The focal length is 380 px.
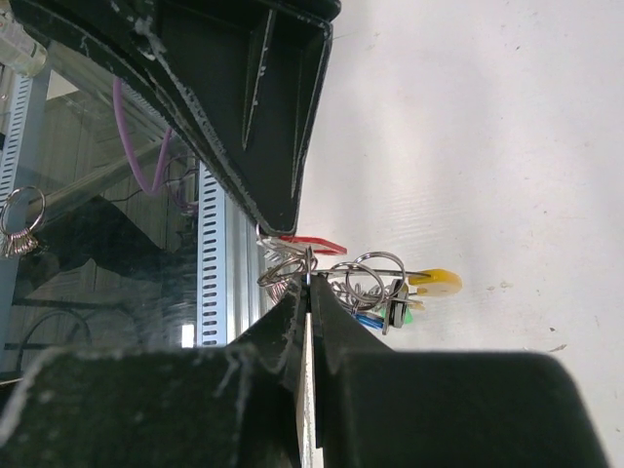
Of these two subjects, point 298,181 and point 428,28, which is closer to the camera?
point 298,181

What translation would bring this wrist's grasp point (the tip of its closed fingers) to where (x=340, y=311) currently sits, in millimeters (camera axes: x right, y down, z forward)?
(9, 3, -47)

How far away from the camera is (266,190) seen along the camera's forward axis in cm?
14.3

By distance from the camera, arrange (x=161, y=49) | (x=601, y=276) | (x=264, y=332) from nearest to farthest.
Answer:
(x=264, y=332) → (x=161, y=49) → (x=601, y=276)

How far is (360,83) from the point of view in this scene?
1.518ft

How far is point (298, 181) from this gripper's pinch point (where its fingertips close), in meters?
0.039

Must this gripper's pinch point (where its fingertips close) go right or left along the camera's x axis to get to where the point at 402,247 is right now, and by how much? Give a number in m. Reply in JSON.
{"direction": "right", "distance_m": 0.093}

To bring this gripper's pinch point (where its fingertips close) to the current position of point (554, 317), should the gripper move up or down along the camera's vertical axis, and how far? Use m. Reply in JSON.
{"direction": "down", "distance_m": 0.055}

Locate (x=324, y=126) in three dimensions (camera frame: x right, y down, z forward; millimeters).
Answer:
(13, -134, 460)

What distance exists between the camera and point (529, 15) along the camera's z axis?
0.425m

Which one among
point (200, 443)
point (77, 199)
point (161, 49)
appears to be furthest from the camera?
point (77, 199)

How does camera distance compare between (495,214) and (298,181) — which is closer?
(298,181)

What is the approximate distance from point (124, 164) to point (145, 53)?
477 mm

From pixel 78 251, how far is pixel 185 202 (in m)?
0.174

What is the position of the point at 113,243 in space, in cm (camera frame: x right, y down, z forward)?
(-26.8, 0.9, 50.5)

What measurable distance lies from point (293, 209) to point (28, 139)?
0.672 meters

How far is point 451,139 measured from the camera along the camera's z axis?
1.344 ft

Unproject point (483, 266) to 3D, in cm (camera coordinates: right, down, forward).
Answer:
(16.4, 2.9, 36.5)

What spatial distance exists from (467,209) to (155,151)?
1.365ft

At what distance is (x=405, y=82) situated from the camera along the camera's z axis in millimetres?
446

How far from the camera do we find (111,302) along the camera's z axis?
1.572ft

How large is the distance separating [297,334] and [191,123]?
85 millimetres

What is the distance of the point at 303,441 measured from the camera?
0.074 meters

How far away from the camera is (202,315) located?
43.7 cm

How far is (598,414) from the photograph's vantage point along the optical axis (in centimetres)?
30.8

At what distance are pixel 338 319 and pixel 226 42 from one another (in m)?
0.104

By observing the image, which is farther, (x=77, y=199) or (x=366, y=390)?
(x=77, y=199)
